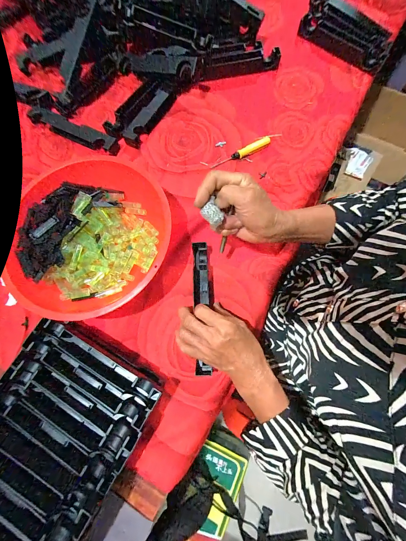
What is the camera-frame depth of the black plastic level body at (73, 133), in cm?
45.2
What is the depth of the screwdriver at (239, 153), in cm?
44.5
